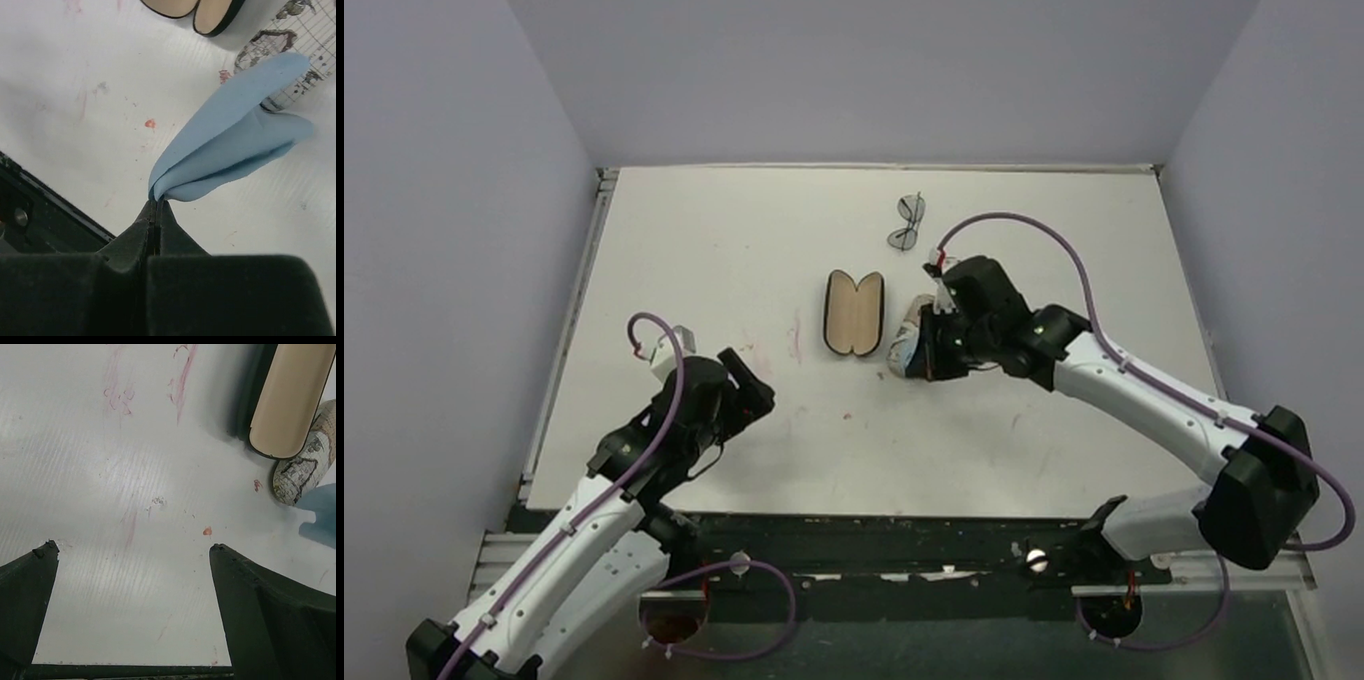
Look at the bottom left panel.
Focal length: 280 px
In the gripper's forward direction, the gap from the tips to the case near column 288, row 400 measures 21.7 cm.
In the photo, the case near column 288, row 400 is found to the right of the gripper.
